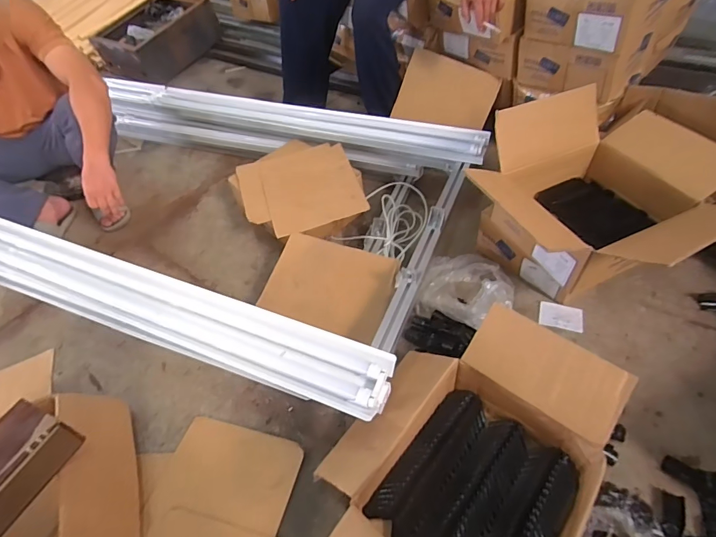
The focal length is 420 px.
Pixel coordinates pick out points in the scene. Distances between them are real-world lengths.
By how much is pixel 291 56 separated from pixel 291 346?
1.25 meters

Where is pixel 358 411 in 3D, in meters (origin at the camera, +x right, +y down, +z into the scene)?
(0.003, 0.232, 0.698)

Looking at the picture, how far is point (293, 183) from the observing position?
120.0 cm

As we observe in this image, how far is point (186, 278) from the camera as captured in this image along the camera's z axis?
3.829 ft

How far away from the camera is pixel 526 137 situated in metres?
0.95

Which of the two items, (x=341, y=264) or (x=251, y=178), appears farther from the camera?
(x=251, y=178)

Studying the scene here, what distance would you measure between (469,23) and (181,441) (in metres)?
1.28

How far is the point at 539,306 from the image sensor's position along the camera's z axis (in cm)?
101.6

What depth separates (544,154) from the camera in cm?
97.4

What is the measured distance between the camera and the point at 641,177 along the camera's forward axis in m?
0.98

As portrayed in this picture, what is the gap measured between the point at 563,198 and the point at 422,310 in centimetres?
55.0

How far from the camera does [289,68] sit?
5.299 feet

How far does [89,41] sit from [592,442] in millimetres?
2834

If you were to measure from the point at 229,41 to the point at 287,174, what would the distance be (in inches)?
67.01

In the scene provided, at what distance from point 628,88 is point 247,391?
55.56 inches

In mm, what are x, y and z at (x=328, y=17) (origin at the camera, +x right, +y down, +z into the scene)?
(-108, -932, 1512)

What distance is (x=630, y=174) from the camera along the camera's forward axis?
101.1 cm

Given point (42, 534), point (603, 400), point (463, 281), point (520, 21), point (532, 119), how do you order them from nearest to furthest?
point (603, 400), point (42, 534), point (532, 119), point (463, 281), point (520, 21)

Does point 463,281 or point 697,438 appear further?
point 463,281

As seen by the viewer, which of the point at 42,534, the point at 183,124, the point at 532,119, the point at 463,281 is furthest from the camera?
the point at 183,124

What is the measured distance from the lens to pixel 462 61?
1389mm

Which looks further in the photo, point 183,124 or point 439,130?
point 183,124

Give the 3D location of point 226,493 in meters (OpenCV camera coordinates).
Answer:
(-0.241, 0.410, 0.797)
